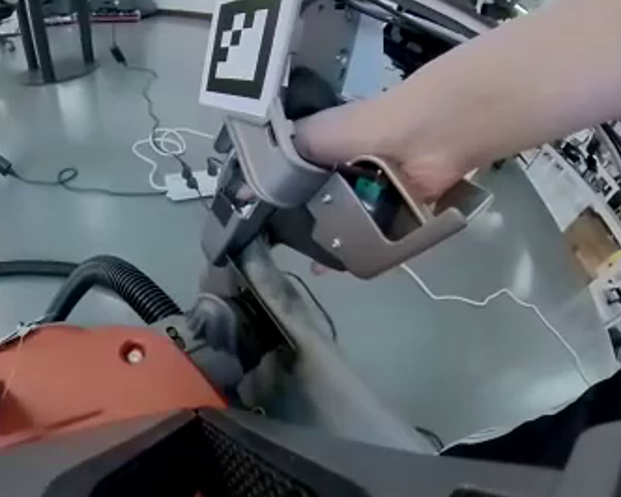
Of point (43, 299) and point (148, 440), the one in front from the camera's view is point (148, 440).
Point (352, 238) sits one hundred forty-four millimetres from the camera.
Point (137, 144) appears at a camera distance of eight hundred fifty-five millimetres.
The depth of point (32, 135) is seven hundred six millimetres.
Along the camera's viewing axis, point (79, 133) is seven hundred ninety-six millimetres out.
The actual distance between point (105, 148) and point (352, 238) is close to one thousand eighteen millimetres.
